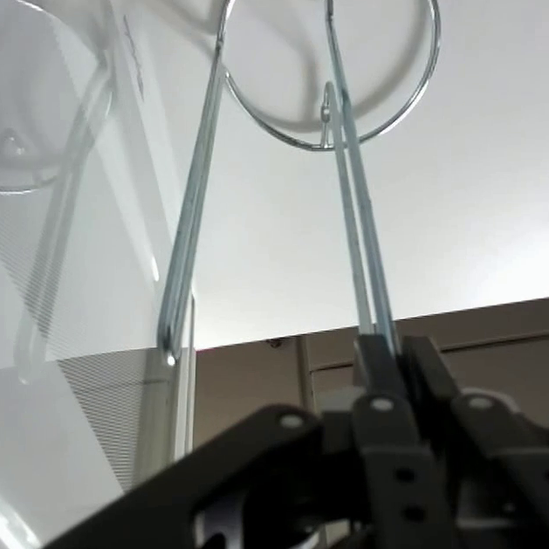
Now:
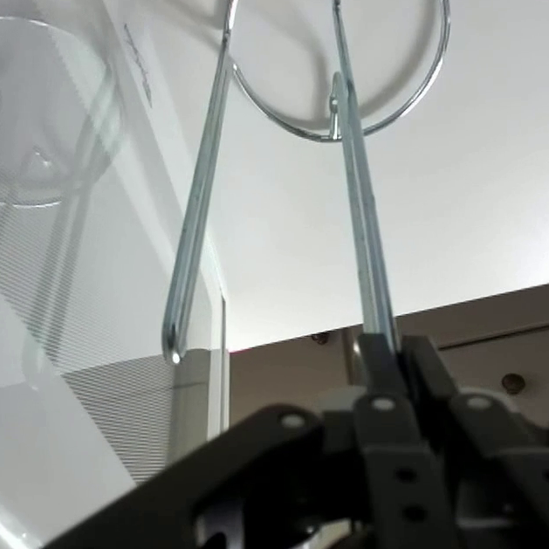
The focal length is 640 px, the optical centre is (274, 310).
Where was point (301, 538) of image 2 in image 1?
on the gripper
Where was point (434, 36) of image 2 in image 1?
[422, 55]
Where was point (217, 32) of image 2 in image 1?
[211, 38]
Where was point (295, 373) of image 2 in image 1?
[249, 376]
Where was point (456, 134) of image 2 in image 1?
[434, 152]
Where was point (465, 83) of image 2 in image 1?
[448, 103]
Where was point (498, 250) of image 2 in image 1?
[465, 267]
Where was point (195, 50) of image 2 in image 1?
[188, 51]
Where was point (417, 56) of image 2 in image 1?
[404, 73]
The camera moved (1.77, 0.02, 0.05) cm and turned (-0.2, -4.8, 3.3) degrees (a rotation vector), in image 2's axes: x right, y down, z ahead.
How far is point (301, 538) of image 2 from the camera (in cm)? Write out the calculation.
In image 1: it moves with the camera, so can't triangulate
Depth by eye ≈ 12.2 cm
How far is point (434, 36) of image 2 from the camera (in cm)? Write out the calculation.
In image 1: (422, 55)
Lens distortion: small
Without the rotation = (422, 55) rotated by (0.2, 4.8, -3.3) degrees = (464, 37)
Disparity in x = 464 − 434 = 30 px
Pixels from centre = 464 − 274 = 190 px
Depth = (focal length × move right − pixels from centre × move ahead) / disparity = (640 × 1.77 − 190 × 0.05) / 30 = (1132.8 − 9.5) / 30 = 1123.3 / 30 = 37.4 cm
